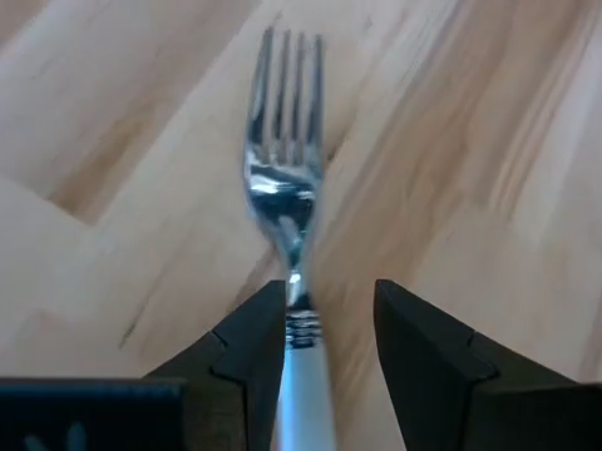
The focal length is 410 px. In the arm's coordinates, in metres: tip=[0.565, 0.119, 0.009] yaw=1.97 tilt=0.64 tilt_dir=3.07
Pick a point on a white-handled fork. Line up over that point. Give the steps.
White-handled fork: pixel (290, 238)
Spot straight below the gripper: (323, 300)
Error right in the picture ≈ -0.011 m
Error up in the picture ≈ 0.017 m
Picture right, in the arm's axes = (cos(yaw), sin(yaw)) = (cos(1.97), sin(1.97)) = (-0.389, 0.921)
Picture up, in the arm's axes = (-sin(yaw), cos(yaw)) = (-0.921, -0.389)
Move = error right × picture right + error up × picture up = -0.011 × (-0.389, 0.921) + 0.017 × (-0.921, -0.389) = (-0.011, -0.017) m
Goal = tip + move = (0.565, 0.119) + (-0.011, -0.017) = (0.554, 0.102) m
Distance to move = √((-0.011)² + (-0.017)²) = 0.02025 m
Already lined up (within 0.02 m)? 0.02025 ≥ 0.02, so no
